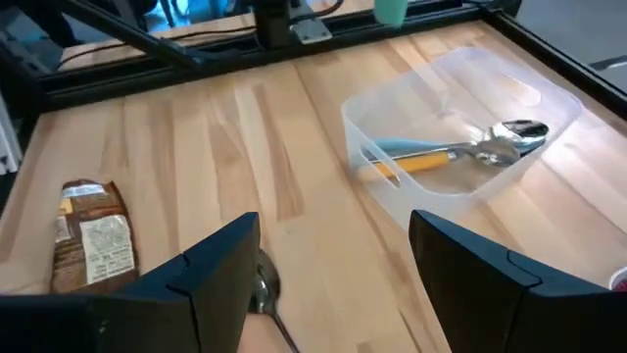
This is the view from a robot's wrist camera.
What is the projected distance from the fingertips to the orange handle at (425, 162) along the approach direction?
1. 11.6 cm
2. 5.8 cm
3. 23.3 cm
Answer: 3. 23.3 cm
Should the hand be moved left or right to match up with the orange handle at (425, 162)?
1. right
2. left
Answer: 1. right
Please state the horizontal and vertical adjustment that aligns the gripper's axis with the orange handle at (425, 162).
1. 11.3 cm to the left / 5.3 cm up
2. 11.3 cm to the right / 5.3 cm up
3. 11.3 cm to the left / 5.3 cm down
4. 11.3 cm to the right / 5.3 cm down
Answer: 4. 11.3 cm to the right / 5.3 cm down
